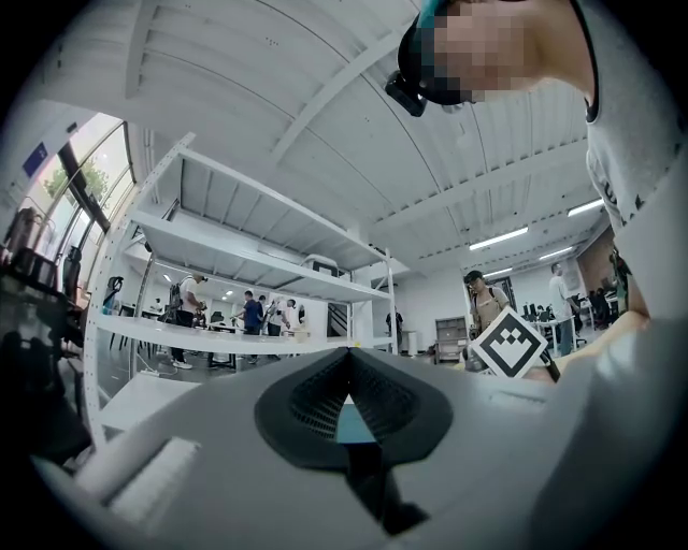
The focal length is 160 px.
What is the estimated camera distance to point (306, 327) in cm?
394.6

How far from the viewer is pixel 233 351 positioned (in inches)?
21.21

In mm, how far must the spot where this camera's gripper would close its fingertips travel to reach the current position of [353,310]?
1848

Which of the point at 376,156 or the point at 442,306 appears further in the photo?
the point at 442,306

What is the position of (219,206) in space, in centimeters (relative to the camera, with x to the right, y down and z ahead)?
(-87.0, -45.4, 91.0)

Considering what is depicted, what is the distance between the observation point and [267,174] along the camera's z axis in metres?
1.576

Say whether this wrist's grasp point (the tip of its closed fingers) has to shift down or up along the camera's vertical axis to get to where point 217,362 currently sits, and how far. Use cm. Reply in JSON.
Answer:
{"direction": "down", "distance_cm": 145.0}

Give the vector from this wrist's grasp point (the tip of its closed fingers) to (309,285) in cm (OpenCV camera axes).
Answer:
(-27.2, 3.9, 103.4)

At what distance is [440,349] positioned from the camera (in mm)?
4075

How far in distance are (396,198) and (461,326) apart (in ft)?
13.592

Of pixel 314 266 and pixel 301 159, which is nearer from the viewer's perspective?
pixel 314 266

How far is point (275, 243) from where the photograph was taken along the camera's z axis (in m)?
1.394

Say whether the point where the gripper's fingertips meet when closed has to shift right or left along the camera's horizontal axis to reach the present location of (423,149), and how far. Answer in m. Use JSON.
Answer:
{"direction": "right", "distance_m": 0.838}

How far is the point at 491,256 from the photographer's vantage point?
12.525 ft

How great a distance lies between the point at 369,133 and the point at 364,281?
168.7cm

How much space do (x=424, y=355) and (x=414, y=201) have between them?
166.23 inches

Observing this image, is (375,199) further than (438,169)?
Yes

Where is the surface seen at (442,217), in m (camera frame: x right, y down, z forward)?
(1.688, -0.962, 2.517)

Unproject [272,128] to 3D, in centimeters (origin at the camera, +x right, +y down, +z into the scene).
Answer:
(-71.2, -140.4, 118.6)

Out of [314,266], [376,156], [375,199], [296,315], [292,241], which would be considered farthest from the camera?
[296,315]

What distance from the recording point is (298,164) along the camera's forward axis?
5.381ft

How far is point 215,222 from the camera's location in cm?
103.7

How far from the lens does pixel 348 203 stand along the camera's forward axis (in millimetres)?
2281

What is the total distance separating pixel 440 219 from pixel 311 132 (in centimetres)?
243.2

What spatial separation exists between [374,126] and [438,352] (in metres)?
5.236

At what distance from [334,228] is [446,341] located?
15.157ft

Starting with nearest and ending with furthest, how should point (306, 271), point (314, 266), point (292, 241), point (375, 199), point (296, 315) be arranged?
point (306, 271) < point (314, 266) < point (292, 241) < point (375, 199) < point (296, 315)
